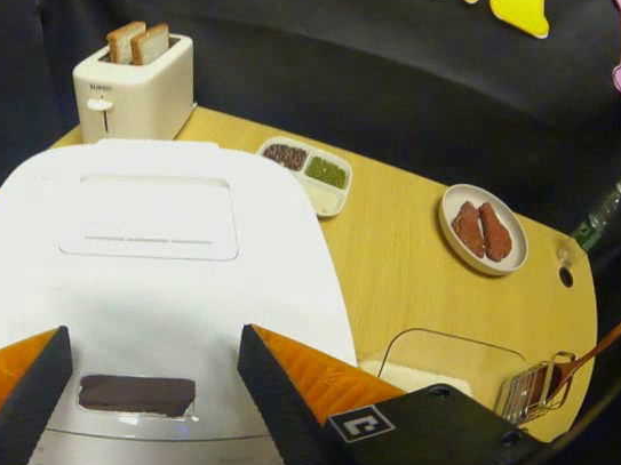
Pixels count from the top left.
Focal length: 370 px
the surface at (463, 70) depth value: 0.581 meters
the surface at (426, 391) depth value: 0.101 meters
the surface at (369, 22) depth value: 0.532 meters
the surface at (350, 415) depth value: 0.090 meters
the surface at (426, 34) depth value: 0.541 meters
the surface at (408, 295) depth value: 0.447 meters
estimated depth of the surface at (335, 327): 0.194 meters
